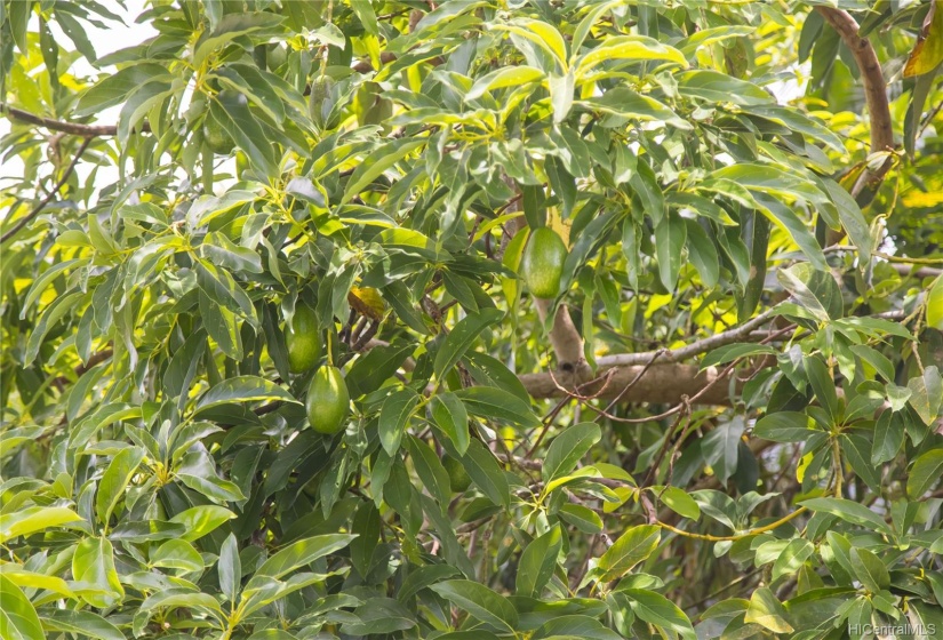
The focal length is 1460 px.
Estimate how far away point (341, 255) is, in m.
2.239
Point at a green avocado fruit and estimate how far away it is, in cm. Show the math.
Position in the image: (544, 263)
Opposite edges: (542, 297), (545, 226)
Apparent size = √((545 - 542)² + (297 - 226)²) = 71 px
True size ≈ 11.0 cm
Distance = focal length × true size / apparent size = 1460 × 11.0 / 71 = 226.2 cm
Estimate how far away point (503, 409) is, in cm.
233.0
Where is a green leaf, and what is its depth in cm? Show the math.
Position in the image: (628, 53)
Opposite edges: (576, 60), (680, 52)
Apparent size = √((680 - 576)² + (60 - 52)²) = 104 px
True size ≈ 14.4 cm
Distance = focal length × true size / apparent size = 1460 × 14.4 / 104 = 202.2 cm
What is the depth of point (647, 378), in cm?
325.6
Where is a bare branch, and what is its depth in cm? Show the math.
Position in the image: (870, 92)
Opposite edges: (847, 12), (879, 183)
Apparent size = √((879 - 847)² + (183 - 12)²) = 174 px
True size ≈ 34.2 cm
Distance = focal length × true size / apparent size = 1460 × 34.2 / 174 = 287.0 cm
